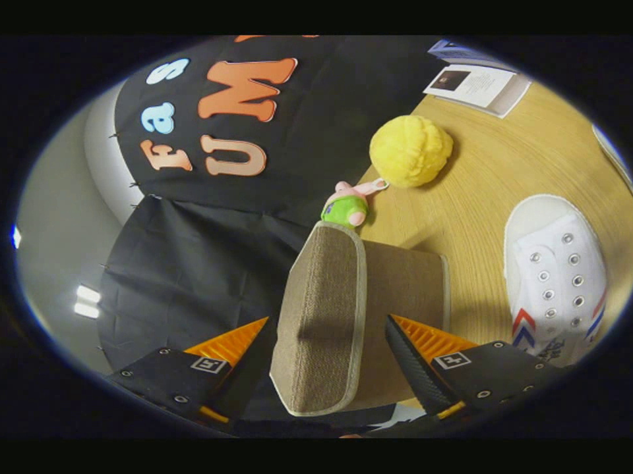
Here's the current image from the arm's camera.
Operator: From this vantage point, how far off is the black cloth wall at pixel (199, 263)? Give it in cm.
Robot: ~95.6 cm
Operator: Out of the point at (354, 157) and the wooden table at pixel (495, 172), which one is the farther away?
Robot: The point at (354, 157)
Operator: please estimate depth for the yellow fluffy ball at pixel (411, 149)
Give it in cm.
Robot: ~25.7 cm
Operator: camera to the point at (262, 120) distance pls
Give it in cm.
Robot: ~69.4 cm
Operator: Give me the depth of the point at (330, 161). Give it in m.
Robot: ~0.844 m
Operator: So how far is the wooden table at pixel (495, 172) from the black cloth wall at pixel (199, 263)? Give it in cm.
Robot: ~113.3 cm
